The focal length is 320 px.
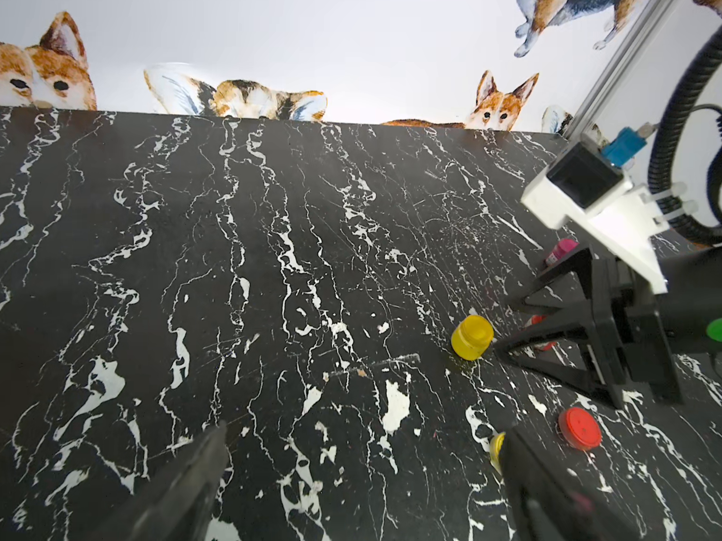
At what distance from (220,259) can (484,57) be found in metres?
0.612

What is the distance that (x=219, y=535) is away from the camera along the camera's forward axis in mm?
211

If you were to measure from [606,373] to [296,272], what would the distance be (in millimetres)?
274

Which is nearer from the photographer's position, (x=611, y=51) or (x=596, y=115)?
(x=611, y=51)

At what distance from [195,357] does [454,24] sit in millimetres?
635

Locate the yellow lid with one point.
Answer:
(497,448)

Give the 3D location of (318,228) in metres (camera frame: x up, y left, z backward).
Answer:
(0.050, 0.053, -0.397)

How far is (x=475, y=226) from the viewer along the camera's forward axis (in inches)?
18.29

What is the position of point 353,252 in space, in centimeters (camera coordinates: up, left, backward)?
(2.1, 0.9, -38.2)

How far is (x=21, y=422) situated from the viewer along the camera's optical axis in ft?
0.743

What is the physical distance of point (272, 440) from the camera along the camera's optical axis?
0.817 feet

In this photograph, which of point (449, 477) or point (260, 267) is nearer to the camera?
point (449, 477)

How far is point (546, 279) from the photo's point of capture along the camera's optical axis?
0.269m

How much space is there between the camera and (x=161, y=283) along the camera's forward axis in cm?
30.8

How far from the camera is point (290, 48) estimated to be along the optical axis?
514mm

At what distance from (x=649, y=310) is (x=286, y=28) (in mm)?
567

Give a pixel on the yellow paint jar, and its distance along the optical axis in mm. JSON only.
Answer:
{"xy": [473, 337], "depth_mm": 301}

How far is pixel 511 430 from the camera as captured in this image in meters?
0.091

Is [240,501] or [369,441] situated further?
[369,441]
